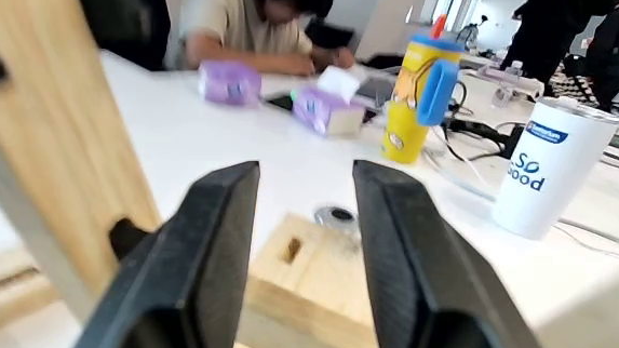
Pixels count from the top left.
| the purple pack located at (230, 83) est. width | 12.4 cm |
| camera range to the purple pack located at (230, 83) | 67.9 cm |
